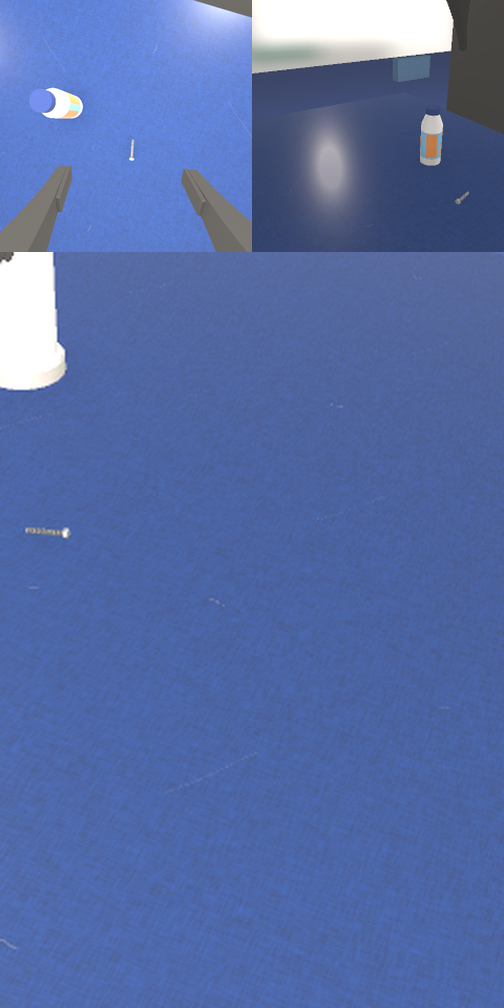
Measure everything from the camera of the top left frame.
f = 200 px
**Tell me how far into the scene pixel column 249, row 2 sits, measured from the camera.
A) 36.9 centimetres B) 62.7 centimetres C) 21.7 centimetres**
B)

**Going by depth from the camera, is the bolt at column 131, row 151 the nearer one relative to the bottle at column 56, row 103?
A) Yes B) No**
B)

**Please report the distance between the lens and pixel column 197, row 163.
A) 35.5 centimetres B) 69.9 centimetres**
A)

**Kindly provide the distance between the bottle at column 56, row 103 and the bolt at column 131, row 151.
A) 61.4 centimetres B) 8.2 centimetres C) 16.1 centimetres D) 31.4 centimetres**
C)

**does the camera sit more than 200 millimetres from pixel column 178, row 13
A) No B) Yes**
B)

